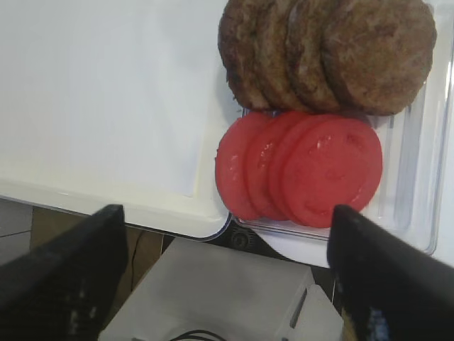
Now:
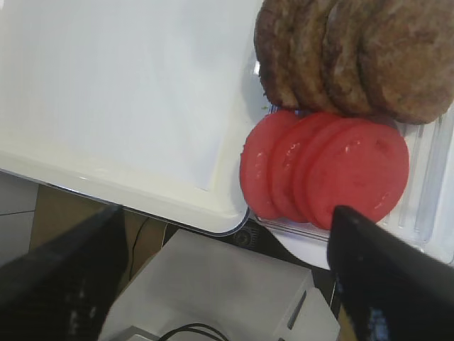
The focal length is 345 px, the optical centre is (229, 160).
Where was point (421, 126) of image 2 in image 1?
[391, 117]
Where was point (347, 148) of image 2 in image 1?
[319, 144]
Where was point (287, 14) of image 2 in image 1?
[248, 19]
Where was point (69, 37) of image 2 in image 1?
[43, 56]
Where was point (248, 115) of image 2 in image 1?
[225, 119]
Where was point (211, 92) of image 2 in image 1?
[187, 100]
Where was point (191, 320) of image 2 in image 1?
[193, 327]
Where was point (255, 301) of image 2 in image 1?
[256, 303]
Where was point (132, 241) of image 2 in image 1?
[131, 253]
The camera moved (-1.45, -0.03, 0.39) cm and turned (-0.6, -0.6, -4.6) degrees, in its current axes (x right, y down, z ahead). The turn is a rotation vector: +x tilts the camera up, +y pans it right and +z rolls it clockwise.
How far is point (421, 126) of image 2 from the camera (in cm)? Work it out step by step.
Same point in image 1: (391, 117)
Lens distortion: small
Without the rotation = (391, 117) rotated by (0.6, 0.6, 4.6) degrees = (399, 126)
Disparity in x = 399 - 421 = -22 px
Pixels from centre = 399 - 229 = 170 px
Depth = (focal length * move right - pixels from centre * move ahead) / disparity = (345 * (-1.45) - 170 * 0.39) / (-22) = (-500.25 - 66.3) / (-22) = -566.55 / (-22) = 25.8 cm
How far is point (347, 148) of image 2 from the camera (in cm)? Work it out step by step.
Same point in image 1: (319, 144)
Lens distortion: small
Without the rotation = (319, 144) rotated by (0.6, 0.6, 4.6) degrees = (324, 148)
Disparity in x = 324 - 347 = -23 px
Pixels from centre = 324 - 229 = 95 px
Depth = (focal length * move right - pixels from centre * move ahead) / disparity = (345 * (-1.45) - 95 * 0.39) / (-23) = (-500.25 - 37.05) / (-23) = -537.3 / (-23) = 23.4 cm
